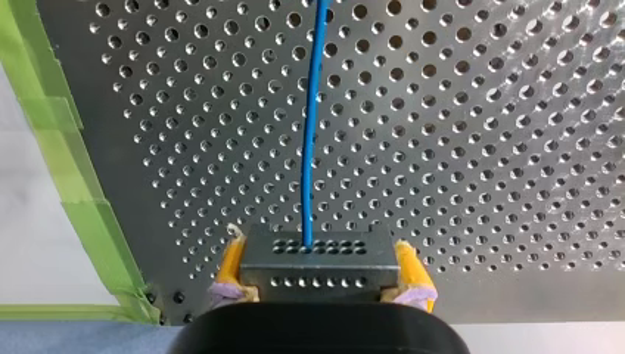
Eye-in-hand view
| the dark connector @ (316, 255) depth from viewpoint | 11.7 centimetres |
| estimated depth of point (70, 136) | 33.6 centimetres |
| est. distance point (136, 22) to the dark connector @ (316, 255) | 23.5 centimetres |
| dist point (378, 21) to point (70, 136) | 24.0 centimetres |
